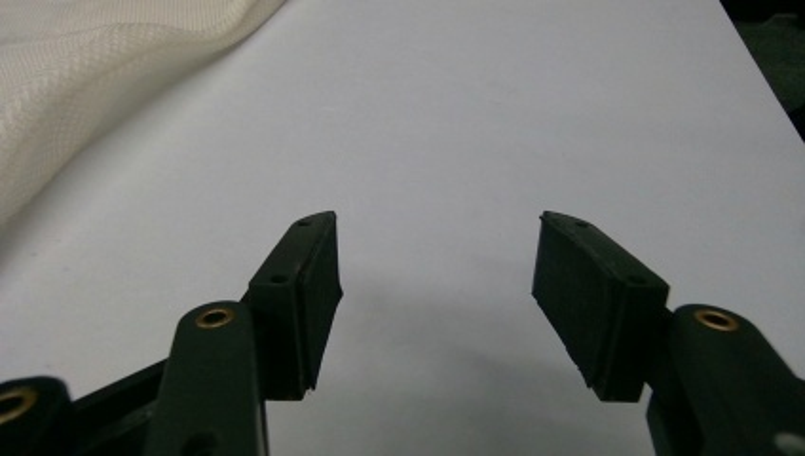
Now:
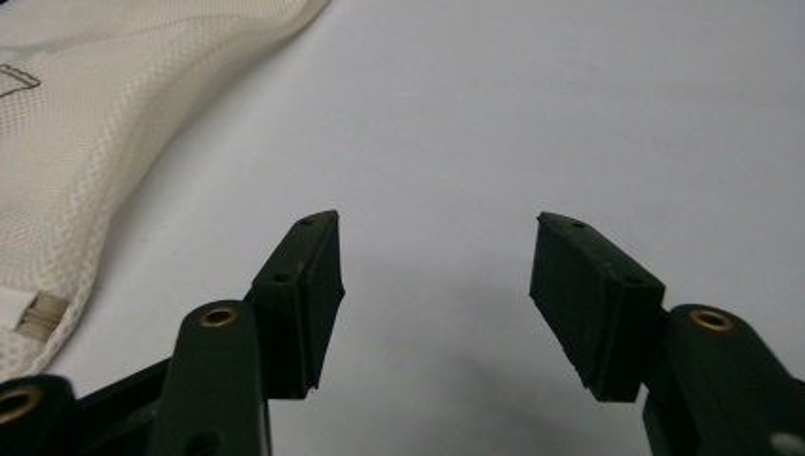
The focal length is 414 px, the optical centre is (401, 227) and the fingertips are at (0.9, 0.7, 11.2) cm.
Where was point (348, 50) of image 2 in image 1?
[281, 65]
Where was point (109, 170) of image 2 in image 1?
out of view
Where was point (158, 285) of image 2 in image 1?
[42, 303]
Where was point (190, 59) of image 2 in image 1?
[104, 66]
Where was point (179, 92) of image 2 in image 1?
[89, 99]
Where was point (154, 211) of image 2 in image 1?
[49, 224]
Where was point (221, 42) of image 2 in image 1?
[141, 51]
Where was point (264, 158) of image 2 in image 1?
[182, 171]
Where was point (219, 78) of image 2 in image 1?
[139, 88]
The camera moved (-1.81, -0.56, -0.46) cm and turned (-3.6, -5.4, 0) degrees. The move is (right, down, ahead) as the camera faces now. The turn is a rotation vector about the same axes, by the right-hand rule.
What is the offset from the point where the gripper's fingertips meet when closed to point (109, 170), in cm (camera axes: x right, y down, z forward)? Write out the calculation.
Match in image 1: out of view, so can't triangulate
Depth ≈ 19.2 cm
Right of the camera ≈ -13.7 cm
Down from the camera ≈ -2.7 cm
From the fingertips = (right, down, depth) − fingertips = (-13.7, -2.7, 19.2) − (0.9, 0.7, 11.2) = (-14.6, -3.4, 8.0) cm
Is that point where the fingertips would close? no
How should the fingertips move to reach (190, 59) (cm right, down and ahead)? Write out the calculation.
Match in image 1: (104, 66)
Lens distortion: small
With the camera's turn undone = (104, 66) rotated by (3.6, 5.4, 0) degrees = (153, 46)
Parallax in x = 153 − 190 = -37 px
Pixels from centre = 153 − 401 = -248 px
Depth = (focal length × move right − pixels from centre × move ahead) / parallax = (414 × (-1.81) − (-248) × (-0.46)) / (-37) = (-749.34 − 114.08) / (-37) = -863.42 / (-37) = 23.3 cm
Right of the camera = (x − centre x) × depth / focal length = (190 − 401) × 23.3 / 414 = -11.9 cm
Down from the camera = (y − centre y) × depth / focal length = (59 − 227) × 23.3 / 414 = -9.5 cm
From the fingertips = (right, down, depth) − fingertips = (-11.9, -9.5, 23.3) − (0.9, 0.7, 11.2) = (-12.8, -10.2, 12.1) cm
Is that point where the fingertips would close? no
